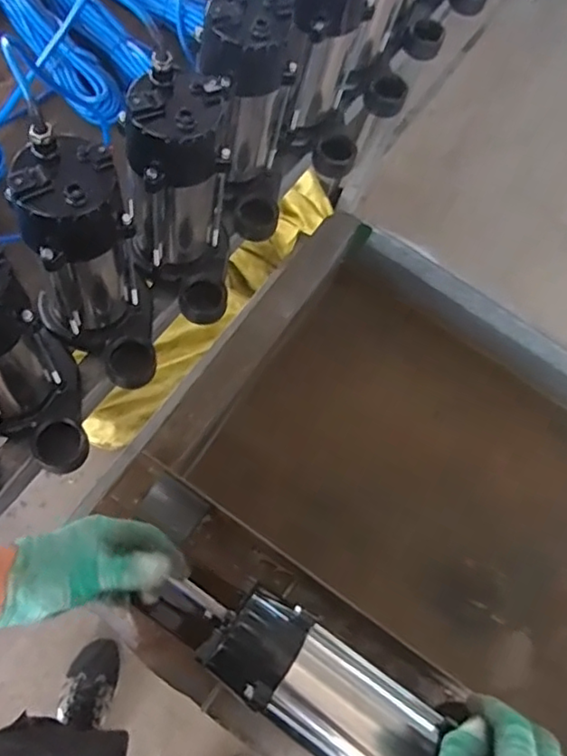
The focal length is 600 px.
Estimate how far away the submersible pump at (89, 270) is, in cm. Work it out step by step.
Endpoints: (42, 120), (117, 385)
Real span ~ 26.7 cm
Span in pixels = sqrt((117 - 42)**2 + (385 - 120)**2) = 275 px
Depth = focal length * real span / span in pixels = 600 * 26.7 / 275 = 58.3 cm
